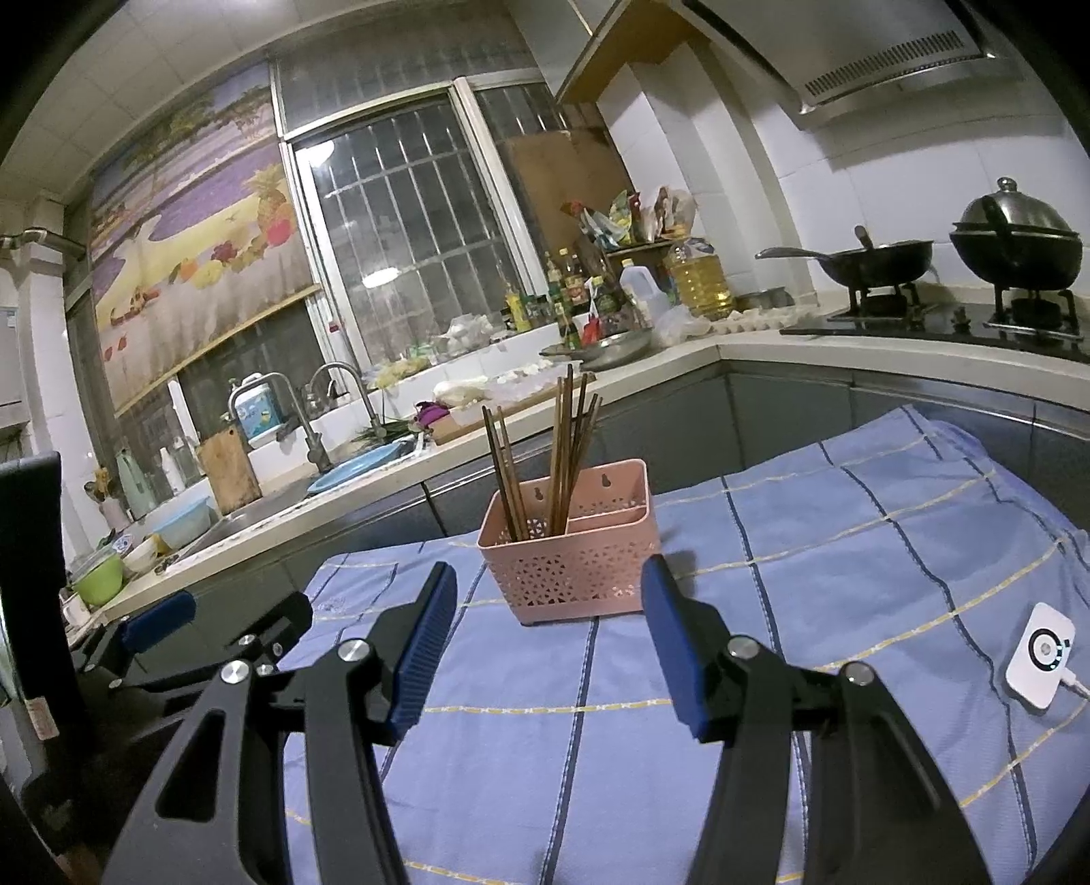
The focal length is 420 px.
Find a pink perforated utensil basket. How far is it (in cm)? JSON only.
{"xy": [584, 572], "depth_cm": 37.2}
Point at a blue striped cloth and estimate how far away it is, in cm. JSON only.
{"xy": [887, 542], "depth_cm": 31.0}
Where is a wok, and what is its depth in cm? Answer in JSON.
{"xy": [872, 265], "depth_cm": 57.7}
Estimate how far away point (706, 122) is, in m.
0.99
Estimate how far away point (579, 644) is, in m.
0.37
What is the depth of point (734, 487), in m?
0.53
